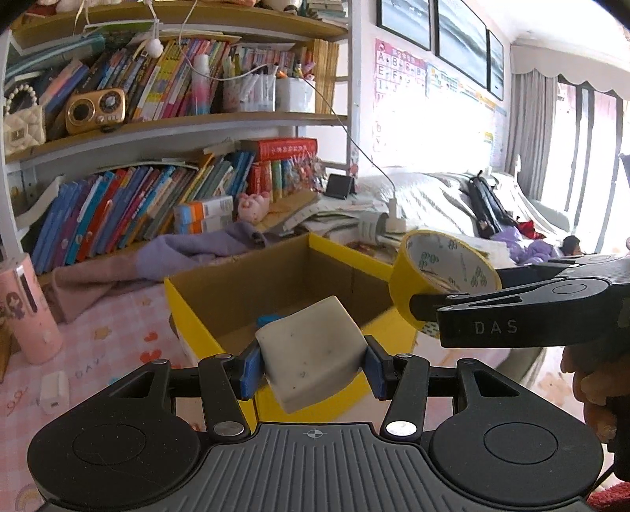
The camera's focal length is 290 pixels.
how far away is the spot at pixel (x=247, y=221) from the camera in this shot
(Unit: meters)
0.702 meters.

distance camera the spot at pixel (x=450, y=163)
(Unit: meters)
It's 1.850 meters away.

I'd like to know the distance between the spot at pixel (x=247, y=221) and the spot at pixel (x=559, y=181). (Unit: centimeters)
The distance is about 359.9 centimeters.

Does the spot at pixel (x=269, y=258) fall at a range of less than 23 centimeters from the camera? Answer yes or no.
no

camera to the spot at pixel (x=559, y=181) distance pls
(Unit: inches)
Roughly 96.1 inches from the viewpoint.

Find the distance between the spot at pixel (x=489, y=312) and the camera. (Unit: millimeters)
The spot at pixel (x=489, y=312) sits about 117 millimeters away.

